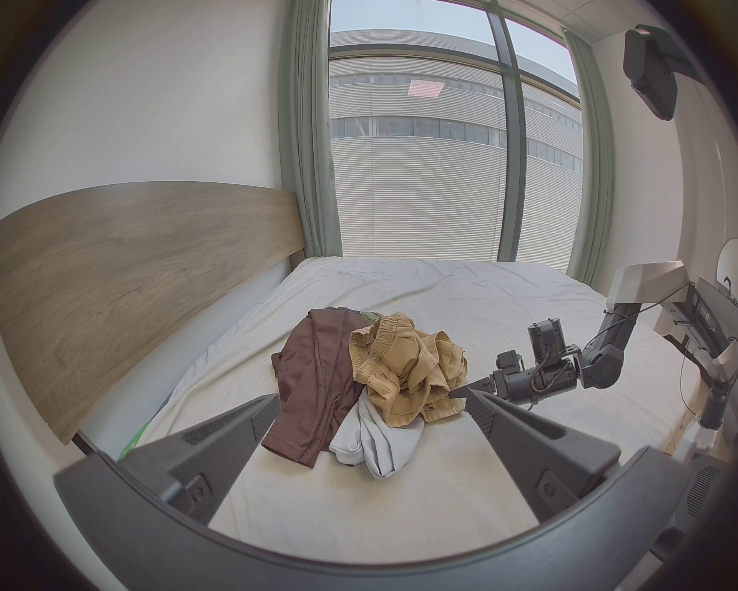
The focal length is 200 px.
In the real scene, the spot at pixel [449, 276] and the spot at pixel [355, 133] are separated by 1163 mm, point to point.
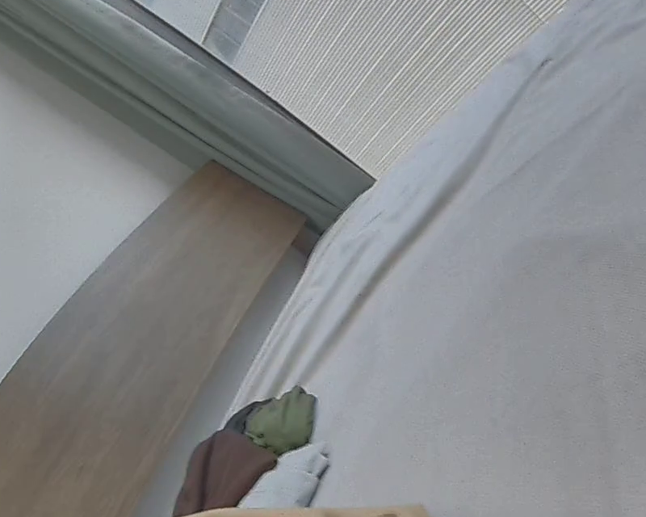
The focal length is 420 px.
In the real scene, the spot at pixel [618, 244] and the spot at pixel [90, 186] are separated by 1368 mm, point to point.
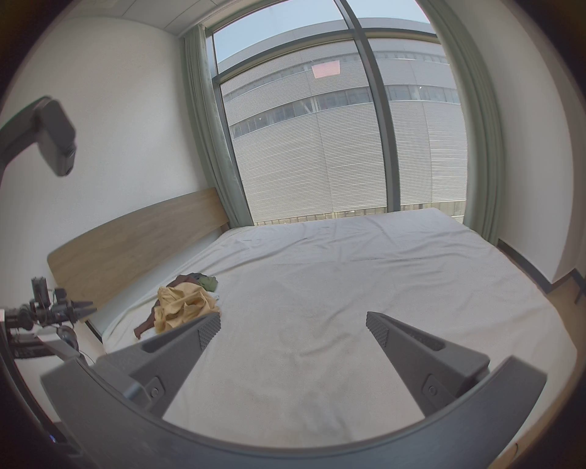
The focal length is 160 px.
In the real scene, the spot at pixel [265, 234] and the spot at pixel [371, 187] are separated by 979 mm, point to point.
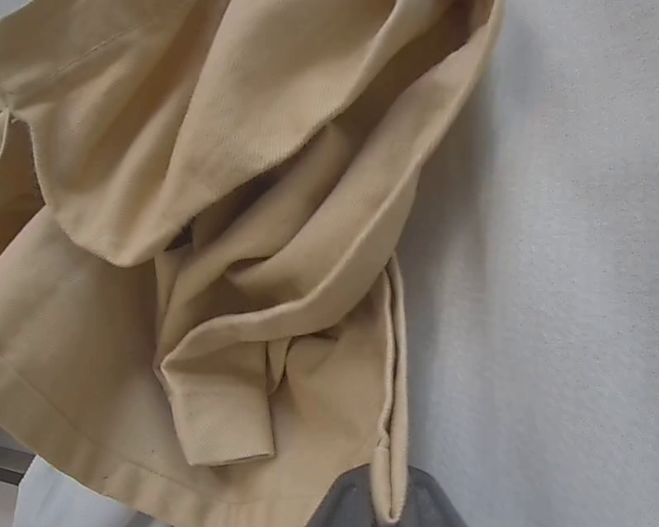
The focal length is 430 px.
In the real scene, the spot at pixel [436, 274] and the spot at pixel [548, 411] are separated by 44 mm, point to point.
